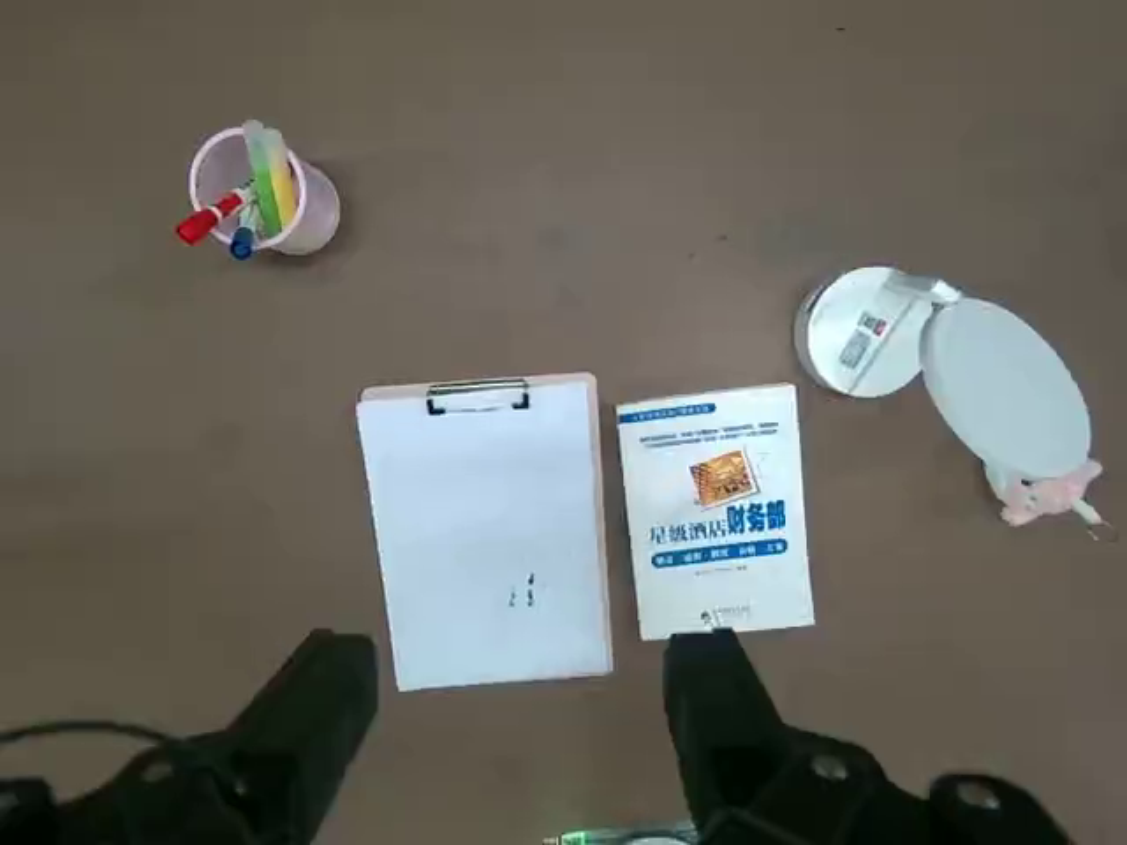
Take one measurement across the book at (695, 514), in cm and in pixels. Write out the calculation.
Real size ≈ 16.9 cm
Edges: (628, 521), (803, 504)
Size in pixels = sqrt((803 - 628)^2 + (521 - 504)^2) = 176 px
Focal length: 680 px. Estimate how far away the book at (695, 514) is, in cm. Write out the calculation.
Depth = focal length * real size / size in pixels = 680 * 16.9 / 176 = 65.3 cm
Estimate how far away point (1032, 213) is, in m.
0.626
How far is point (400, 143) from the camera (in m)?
0.607
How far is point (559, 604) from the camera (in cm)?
67.7
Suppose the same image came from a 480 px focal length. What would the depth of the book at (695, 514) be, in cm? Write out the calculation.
Depth = focal length * real size / size in pixels = 480 * 16.9 / 176 = 46.1 cm
